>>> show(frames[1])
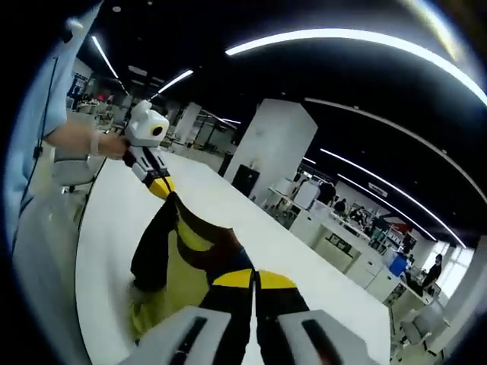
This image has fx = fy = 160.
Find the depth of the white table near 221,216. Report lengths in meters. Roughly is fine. 0.8
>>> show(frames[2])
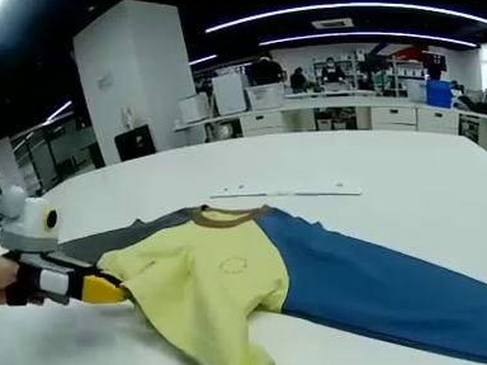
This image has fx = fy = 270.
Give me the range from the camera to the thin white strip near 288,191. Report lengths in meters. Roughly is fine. 0.5
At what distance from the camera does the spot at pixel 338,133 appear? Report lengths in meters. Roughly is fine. 0.9
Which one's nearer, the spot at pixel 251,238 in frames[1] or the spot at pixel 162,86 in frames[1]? spot at pixel 251,238 in frames[1]
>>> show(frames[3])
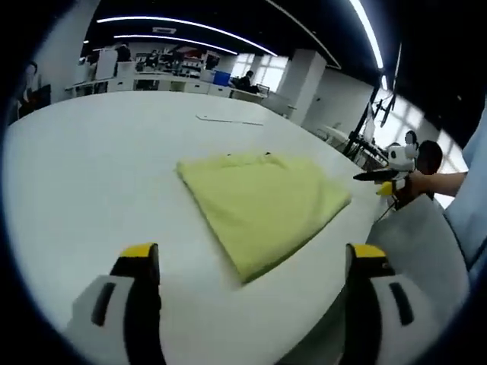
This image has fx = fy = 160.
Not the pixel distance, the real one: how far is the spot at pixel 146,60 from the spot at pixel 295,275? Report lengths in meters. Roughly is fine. 5.8
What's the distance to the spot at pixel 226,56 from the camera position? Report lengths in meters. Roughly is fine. 5.9
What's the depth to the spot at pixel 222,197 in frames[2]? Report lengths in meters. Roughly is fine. 0.5
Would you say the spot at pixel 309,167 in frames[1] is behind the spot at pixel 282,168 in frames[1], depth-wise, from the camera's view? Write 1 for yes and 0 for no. 1
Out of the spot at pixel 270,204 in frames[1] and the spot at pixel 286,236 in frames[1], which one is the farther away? spot at pixel 270,204 in frames[1]
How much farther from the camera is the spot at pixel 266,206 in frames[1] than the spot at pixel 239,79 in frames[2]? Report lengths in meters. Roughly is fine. 0.6
